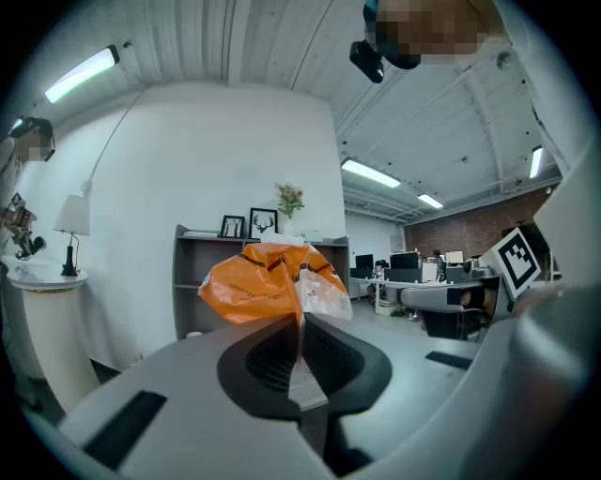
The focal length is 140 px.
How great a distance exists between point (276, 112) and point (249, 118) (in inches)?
10.56

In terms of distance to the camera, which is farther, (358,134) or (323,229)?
(358,134)

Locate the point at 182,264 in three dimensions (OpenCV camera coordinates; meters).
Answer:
(-0.565, 0.118, 0.556)

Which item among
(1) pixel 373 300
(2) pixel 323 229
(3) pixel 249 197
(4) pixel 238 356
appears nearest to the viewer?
(4) pixel 238 356

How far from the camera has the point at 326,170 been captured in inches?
40.70

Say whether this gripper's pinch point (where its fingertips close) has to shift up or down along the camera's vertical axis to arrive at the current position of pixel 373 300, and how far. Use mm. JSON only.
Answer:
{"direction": "down", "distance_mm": 1622}

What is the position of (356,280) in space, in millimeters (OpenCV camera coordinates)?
(1505, 1116, 3649)

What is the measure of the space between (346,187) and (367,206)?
160.2 cm

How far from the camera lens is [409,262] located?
95.31 inches

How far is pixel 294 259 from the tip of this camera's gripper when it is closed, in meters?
0.041

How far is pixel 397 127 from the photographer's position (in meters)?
1.517

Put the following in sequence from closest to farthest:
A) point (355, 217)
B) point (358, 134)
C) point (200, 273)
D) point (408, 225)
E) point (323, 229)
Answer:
point (200, 273)
point (323, 229)
point (358, 134)
point (355, 217)
point (408, 225)

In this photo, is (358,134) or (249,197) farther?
(358,134)

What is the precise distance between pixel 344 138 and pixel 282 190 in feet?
6.400

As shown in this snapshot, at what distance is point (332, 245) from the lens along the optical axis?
0.785 metres

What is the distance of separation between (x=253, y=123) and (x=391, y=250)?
5.662 metres

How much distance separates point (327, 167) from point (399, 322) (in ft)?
10.102

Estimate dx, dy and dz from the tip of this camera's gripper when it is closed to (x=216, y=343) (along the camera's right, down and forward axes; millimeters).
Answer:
(-52, 0, -53)

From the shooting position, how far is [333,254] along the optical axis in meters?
0.928

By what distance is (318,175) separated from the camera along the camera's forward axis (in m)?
0.998

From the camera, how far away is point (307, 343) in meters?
0.093

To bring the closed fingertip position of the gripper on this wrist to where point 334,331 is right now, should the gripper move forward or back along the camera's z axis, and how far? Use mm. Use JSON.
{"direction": "back", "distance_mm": 35}

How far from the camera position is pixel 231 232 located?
0.686 metres

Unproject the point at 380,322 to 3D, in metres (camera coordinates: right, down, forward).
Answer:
(1.594, 1.668, 2.388)

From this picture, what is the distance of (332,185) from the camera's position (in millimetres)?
1031

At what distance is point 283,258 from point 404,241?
6749 millimetres

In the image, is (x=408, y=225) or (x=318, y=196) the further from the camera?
(x=408, y=225)
